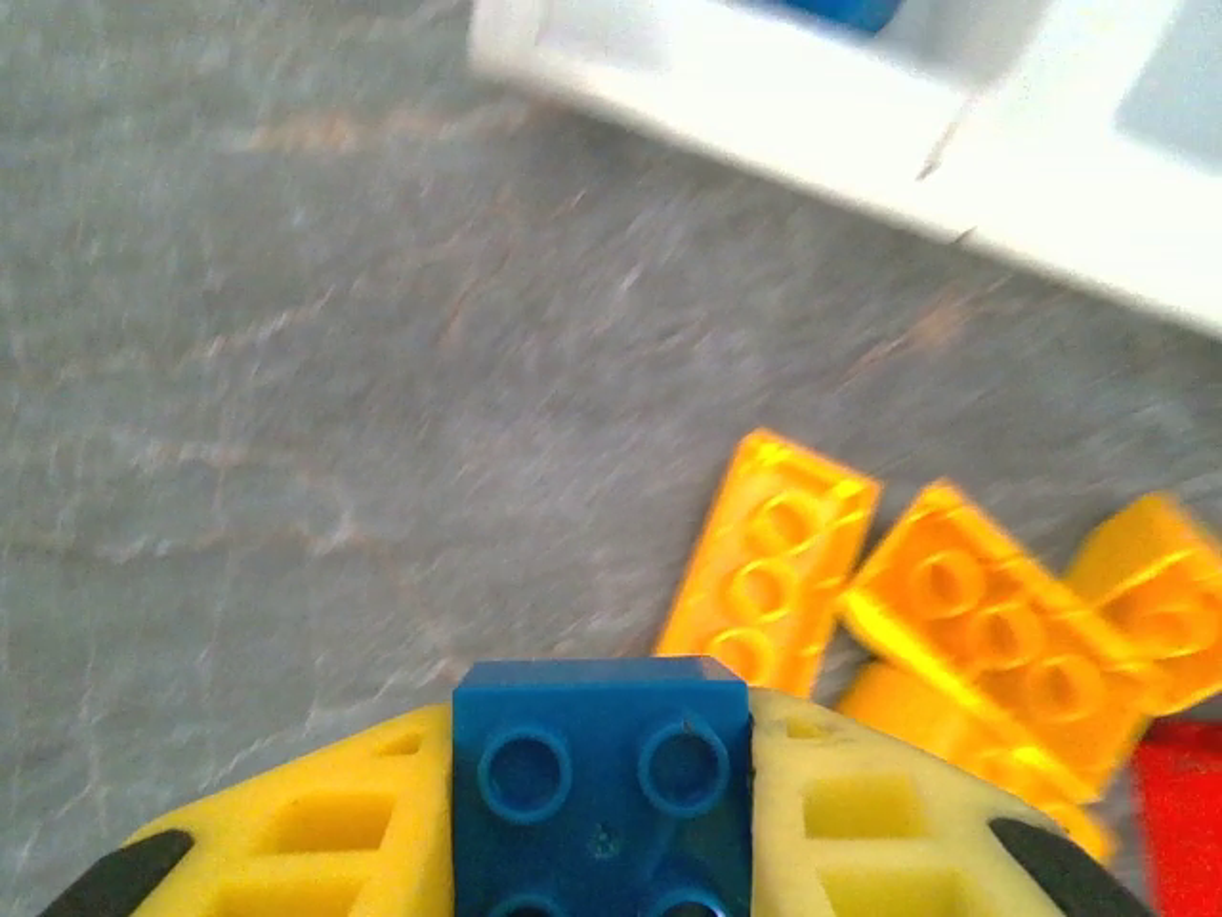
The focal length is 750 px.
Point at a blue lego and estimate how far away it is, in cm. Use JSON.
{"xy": [604, 772], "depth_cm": 7.7}
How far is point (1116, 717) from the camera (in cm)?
15.5
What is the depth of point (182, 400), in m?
0.168
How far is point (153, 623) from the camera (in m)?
0.157
